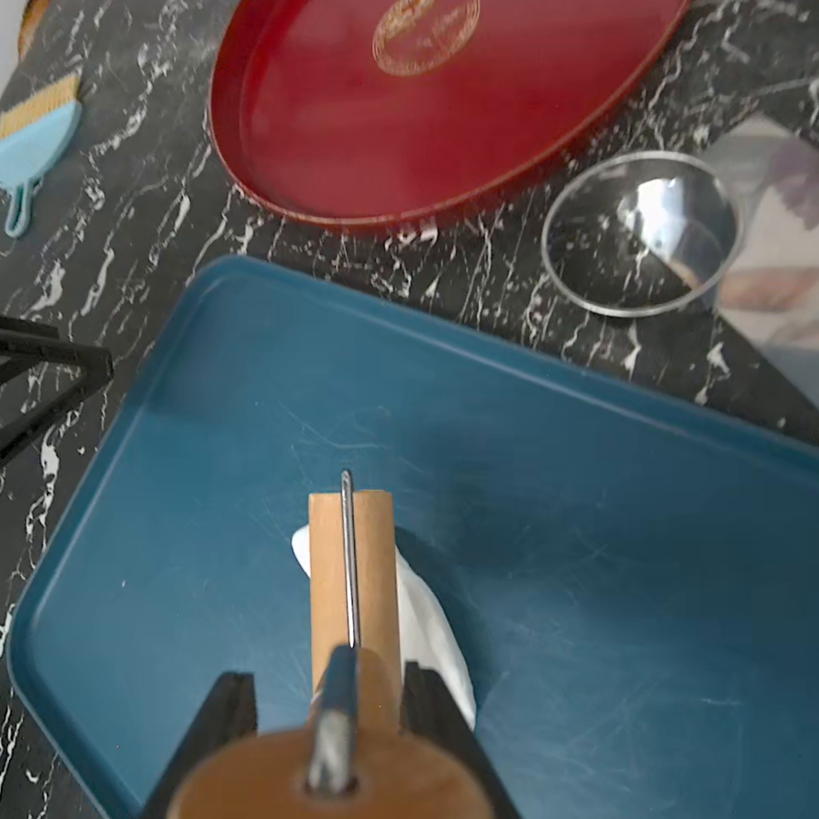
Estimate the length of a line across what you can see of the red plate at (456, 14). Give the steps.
Actual span: about 29.1 cm
Opposite edges: (218, 52), (659, 52)
Span in the image = 659 - 218 = 441 px
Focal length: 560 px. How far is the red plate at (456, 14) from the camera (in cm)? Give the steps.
Depth = focal length * actual span / span in the image = 560 * 29.1 / 441 = 37.0 cm
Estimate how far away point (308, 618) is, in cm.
26.3
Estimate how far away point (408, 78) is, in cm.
35.3
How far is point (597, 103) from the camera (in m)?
0.285
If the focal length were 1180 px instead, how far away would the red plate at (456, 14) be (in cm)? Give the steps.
Depth = focal length * actual span / span in the image = 1180 * 29.1 / 441 = 77.9 cm
